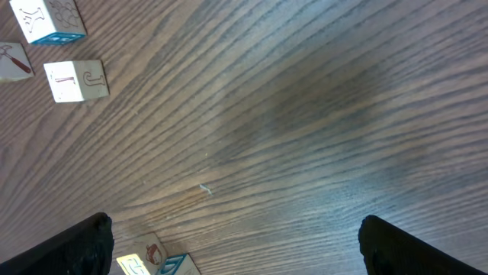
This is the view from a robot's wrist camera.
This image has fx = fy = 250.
Please state the horizontal and vertical adjustment that aligns the gripper's axis with the lettered cube at (48, 17).
Options: 141 mm left, then 75 mm down | 141 mm right, then 75 mm up | 141 mm left, then 75 mm up | 141 mm right, then 75 mm down
141 mm left, then 75 mm up
Quick check: fingertips to the lettered cube at (48, 17), along the approach axis, how far?
Options: 43 mm | 73 mm | 124 mm
124 mm
